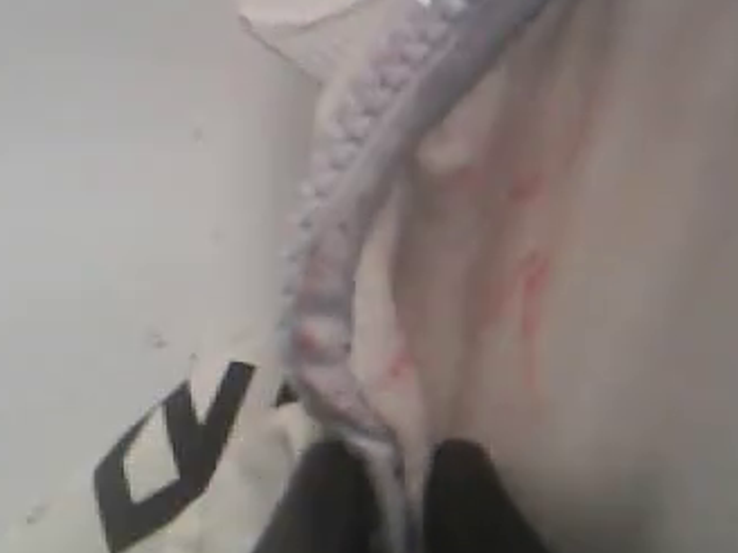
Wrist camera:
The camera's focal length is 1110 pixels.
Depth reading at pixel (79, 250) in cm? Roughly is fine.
20 centimetres
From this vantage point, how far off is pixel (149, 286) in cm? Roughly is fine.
20 centimetres
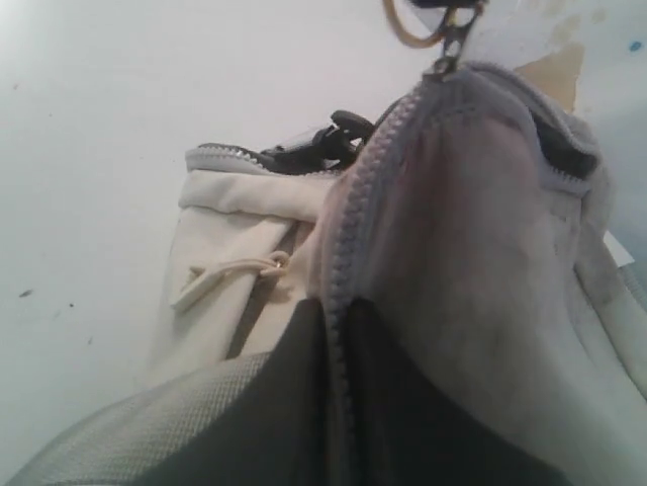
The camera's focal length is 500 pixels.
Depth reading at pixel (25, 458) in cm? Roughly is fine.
16 centimetres
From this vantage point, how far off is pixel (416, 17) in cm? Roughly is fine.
61 centimetres
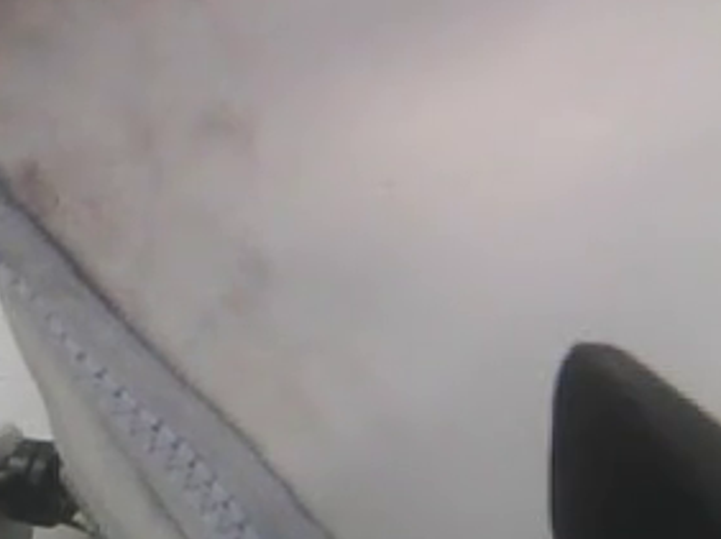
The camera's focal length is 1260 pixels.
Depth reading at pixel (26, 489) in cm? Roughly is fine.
24 centimetres
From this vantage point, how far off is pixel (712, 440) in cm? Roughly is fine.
10 centimetres
